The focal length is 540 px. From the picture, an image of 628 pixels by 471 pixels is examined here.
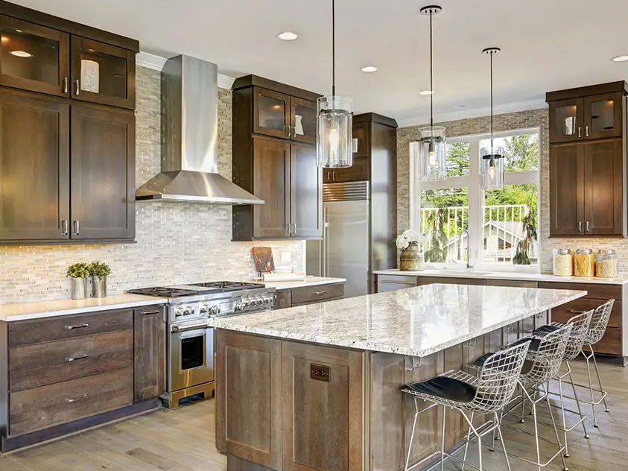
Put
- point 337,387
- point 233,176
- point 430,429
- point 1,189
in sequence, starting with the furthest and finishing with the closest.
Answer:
point 233,176
point 1,189
point 430,429
point 337,387

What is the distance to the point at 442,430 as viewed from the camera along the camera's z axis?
2.95 meters

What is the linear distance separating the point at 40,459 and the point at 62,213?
5.30ft

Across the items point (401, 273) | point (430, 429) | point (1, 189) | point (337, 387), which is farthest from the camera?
point (401, 273)

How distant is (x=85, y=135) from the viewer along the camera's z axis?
3.98 m

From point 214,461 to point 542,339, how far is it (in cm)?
200

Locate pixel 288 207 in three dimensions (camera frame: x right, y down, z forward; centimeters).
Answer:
(-27, -29, 570)

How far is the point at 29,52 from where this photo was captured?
3750mm

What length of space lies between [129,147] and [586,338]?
12.2 ft

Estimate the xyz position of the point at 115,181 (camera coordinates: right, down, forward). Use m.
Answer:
(-1.53, -0.42, 4.19)

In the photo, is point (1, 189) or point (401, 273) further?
point (401, 273)

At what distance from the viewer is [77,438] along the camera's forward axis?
3.57 meters

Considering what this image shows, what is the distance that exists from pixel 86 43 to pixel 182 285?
214cm

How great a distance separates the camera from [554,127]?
6.08 meters

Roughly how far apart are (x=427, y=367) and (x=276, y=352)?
0.84 m

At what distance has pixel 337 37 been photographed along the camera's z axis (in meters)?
4.29

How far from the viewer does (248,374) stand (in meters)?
2.89

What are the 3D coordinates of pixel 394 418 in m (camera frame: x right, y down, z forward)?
(0.39, 0.88, 2.63)

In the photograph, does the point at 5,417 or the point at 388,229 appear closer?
the point at 5,417

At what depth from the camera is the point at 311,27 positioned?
407 cm

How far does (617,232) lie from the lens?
5.72 metres

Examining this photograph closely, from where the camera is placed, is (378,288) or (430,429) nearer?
(430,429)

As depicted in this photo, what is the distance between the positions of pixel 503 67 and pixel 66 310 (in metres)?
4.27
